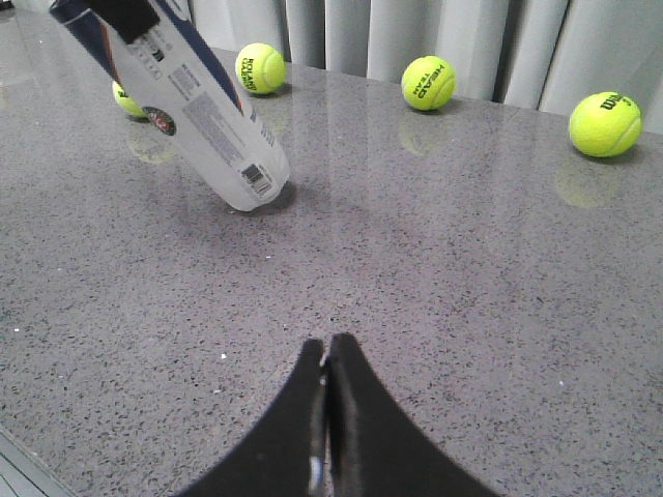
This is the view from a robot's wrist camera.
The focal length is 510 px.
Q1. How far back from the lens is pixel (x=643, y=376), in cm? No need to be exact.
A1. I'd say 32 cm.

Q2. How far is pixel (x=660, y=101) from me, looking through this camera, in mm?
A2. 601 mm.

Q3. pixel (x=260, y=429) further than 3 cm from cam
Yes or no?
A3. Yes.

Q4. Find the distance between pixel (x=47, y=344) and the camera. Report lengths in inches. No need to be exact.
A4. Roughly 14 in from the viewpoint.

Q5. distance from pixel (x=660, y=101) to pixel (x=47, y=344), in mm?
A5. My estimate is 672 mm.

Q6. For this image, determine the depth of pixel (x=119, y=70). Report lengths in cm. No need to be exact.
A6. Estimated at 36 cm.

